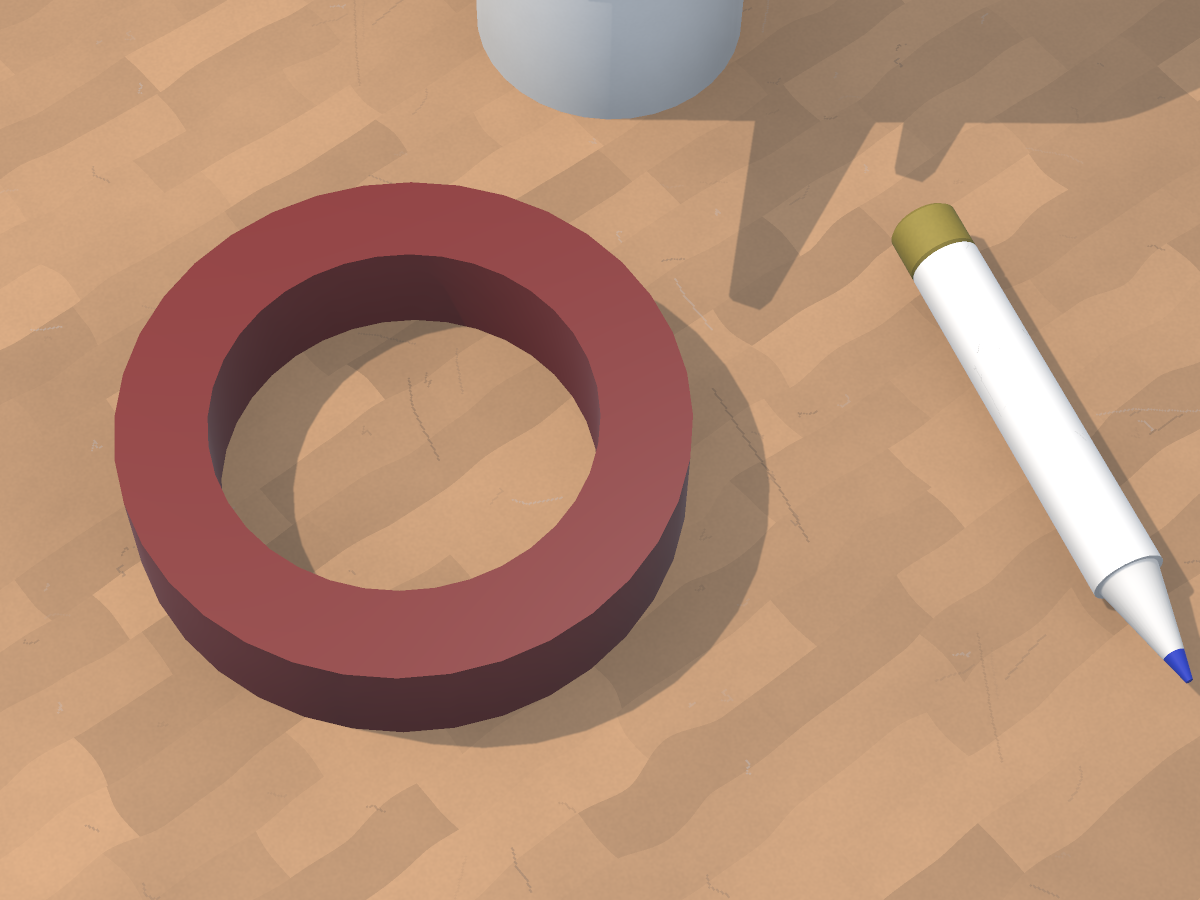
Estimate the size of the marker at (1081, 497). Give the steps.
Physical span ≈ 11.5 cm
Endpoints: (912, 211), (1190, 681)
Span in the image = sqrt((1190 - 912)^2 + (681 - 211)^2) = 546 px
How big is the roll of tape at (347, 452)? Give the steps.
Physical span ≈ 11.1 cm
Endpoints: (114, 436), (688, 477)
Span in the image = sqrt((688 - 114)^2 + (477 - 436)^2) = 575 px
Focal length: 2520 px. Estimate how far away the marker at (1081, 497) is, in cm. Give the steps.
Distance from the camera = focal length * physical span / span in the image = 2520 * 11.5 / 546 = 53.1 cm
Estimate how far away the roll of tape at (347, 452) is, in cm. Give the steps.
Distance from the camera = focal length * physical span / span in the image = 2520 * 11.1 / 575 = 48.6 cm
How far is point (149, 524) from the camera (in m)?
0.48
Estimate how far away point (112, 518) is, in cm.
50.3
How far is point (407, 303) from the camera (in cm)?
52.3
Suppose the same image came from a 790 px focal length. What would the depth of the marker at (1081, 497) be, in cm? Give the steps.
Distance from the camera = focal length * physical span / span in the image = 790 * 11.5 / 546 = 16.6 cm
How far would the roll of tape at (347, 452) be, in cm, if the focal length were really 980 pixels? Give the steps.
Distance from the camera = focal length * physical span / span in the image = 980 * 11.1 / 575 = 18.9 cm
